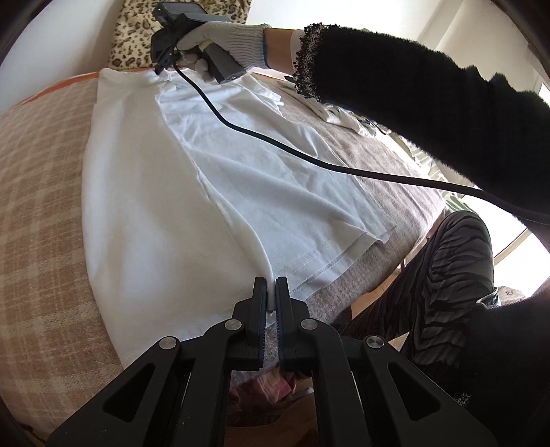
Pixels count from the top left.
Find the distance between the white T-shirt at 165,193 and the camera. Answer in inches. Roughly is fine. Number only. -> 6
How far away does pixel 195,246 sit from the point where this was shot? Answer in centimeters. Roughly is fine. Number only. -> 13
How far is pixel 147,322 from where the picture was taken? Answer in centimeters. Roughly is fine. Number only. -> 10
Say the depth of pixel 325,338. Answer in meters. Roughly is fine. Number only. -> 0.07
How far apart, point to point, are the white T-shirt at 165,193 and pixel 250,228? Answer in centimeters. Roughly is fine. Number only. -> 7
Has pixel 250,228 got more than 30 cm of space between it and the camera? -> No
